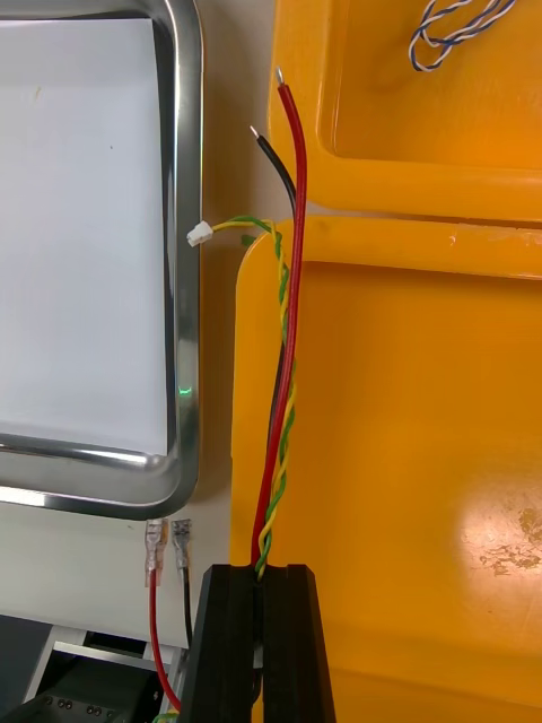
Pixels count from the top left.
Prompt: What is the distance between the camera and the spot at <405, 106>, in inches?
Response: 7.3

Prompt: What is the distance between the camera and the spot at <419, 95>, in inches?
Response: 7.2

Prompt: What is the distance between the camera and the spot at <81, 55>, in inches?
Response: 7.8

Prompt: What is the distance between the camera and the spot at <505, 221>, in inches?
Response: 5.4

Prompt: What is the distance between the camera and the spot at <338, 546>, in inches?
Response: 10.3

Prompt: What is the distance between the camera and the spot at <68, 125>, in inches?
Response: 8.2

